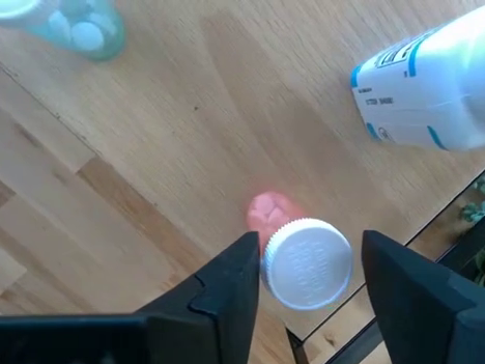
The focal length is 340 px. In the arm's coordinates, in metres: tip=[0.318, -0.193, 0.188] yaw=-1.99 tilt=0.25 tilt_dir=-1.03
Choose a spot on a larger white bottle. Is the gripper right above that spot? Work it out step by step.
Larger white bottle: pixel (475, 78)
Going straight down, the gripper lands at: (317, 244)
Gap right in the picture ≈ 0.034 m
Gap up in the picture ≈ 0.049 m
Picture right, in the arm's axes = (cos(yaw), sin(yaw)) = (cos(-1.99), sin(-1.99)) = (-0.407, -0.913)
Picture up, in the arm's axes = (-sin(yaw), cos(yaw)) = (0.913, -0.407)
Move = gap right · picture right + gap up · picture up = 0.034 · (-0.407, -0.913) + 0.049 · (0.913, -0.407) = (0.031, -0.051) m
New position = tip + move = (0.318, -0.193) + (0.031, -0.051) = (0.349, -0.244) m
Distance to move = √(0.031² + (-0.051)²) = 0.060 m
Lined up (within 0.02 m)? 0.060 ≥ 0.02, so no
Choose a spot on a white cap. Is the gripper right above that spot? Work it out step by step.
White cap: pixel (306, 264)
Going straight down, the gripper lands at: (317, 244)
Gap right in the picture ≈ -0.005 m
Gap up in the picture ≈ -0.002 m
Picture right, in the arm's axes = (cos(yaw), sin(yaw)) = (cos(-1.99), sin(-1.99)) = (-0.407, -0.913)
Picture up, in the arm's axes = (-sin(yaw), cos(yaw)) = (0.913, -0.407)
Move = gap right · picture right + gap up · picture up = -0.005 · (-0.407, -0.913) + (-0.002) · (0.913, -0.407) = (0.000, 0.005) m
New position = tip + move = (0.318, -0.193) + (0.000, 0.005) = (0.318, -0.188) m
Distance to move = √(0.000² + 0.005²) = 0.005 m
Lined up (within 0.02 m)? 0.005 < 0.02, so yes
